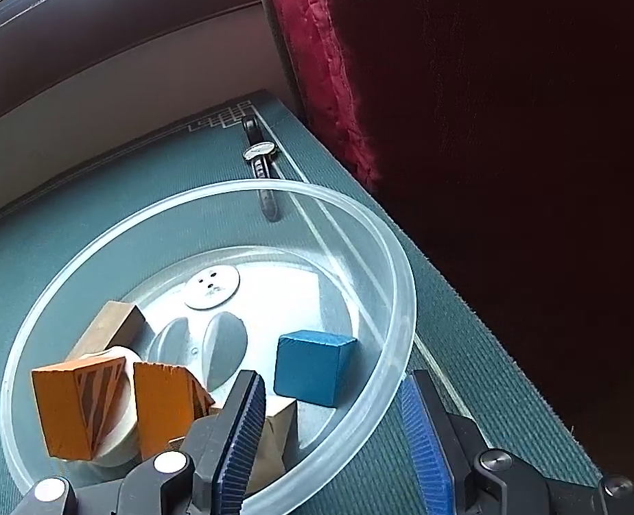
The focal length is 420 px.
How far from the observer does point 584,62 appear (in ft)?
1.035

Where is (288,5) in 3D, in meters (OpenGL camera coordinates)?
(-0.030, 0.241, -0.352)

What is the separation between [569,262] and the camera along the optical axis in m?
0.458

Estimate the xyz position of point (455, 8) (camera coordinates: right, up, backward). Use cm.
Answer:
(10.4, 19.3, -27.2)

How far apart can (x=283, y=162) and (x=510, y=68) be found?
21.4cm

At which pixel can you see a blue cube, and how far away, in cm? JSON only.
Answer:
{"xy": [315, 364], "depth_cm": 17.9}

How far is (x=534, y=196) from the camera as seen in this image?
0.384 m

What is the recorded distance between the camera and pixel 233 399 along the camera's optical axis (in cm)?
10.3

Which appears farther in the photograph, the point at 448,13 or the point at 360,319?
the point at 448,13

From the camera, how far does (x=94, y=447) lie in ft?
0.496

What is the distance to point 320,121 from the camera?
1.390ft

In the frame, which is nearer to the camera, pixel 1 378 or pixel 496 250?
pixel 1 378

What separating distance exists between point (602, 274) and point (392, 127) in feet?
1.324

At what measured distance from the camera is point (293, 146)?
381 millimetres

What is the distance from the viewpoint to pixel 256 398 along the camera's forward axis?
0.110m

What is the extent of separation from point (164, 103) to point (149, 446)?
471 millimetres

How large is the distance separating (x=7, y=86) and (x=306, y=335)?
1.716ft

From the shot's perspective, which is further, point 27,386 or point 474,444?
point 27,386
